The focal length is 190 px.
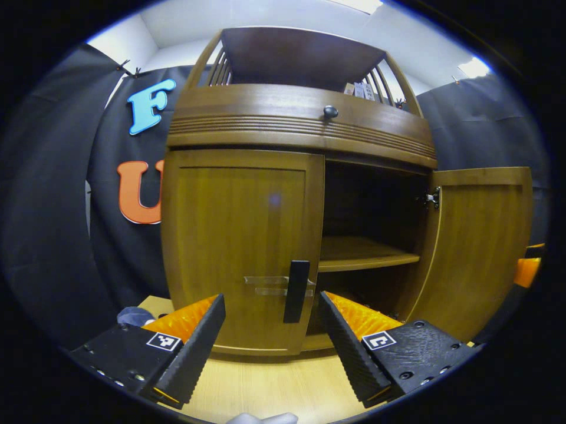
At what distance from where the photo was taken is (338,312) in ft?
0.357

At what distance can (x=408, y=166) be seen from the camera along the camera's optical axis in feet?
0.989

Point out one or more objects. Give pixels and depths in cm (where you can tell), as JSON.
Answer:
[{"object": "light wooden floor", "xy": [266, 383]}, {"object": "dark vertical handle", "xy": [296, 292], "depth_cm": 26.7}, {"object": "shoe cabinet", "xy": [302, 123], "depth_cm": 27.0}]

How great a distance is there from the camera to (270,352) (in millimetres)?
328

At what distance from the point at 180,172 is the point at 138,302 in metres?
0.859

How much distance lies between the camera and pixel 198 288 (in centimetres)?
28.0

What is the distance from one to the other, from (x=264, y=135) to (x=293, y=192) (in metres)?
0.108

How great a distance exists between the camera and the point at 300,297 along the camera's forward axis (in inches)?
10.59

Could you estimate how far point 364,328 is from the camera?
8.3cm

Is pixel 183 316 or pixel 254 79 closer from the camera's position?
pixel 183 316

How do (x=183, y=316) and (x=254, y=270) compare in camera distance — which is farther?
(x=254, y=270)

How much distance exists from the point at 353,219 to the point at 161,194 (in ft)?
1.957

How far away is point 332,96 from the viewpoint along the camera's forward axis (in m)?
0.276

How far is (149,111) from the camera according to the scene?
56.2cm

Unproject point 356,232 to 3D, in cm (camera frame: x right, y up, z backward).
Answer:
(25.7, -8.2, -62.0)

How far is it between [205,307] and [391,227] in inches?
19.51

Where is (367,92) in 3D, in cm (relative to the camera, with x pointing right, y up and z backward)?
(29.7, 46.9, -48.2)

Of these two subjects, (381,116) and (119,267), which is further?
(119,267)
